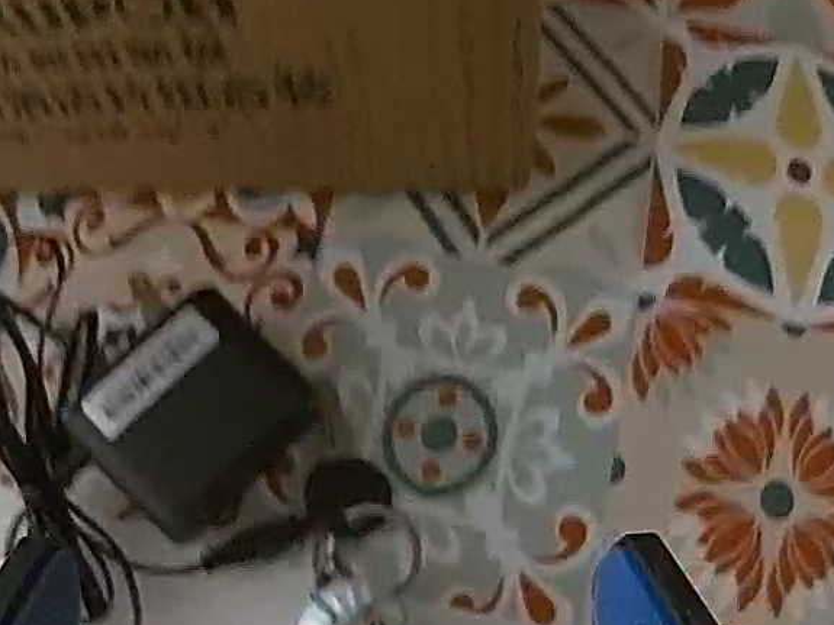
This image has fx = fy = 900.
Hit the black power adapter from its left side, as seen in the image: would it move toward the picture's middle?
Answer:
yes
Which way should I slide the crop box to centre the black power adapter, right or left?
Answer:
left
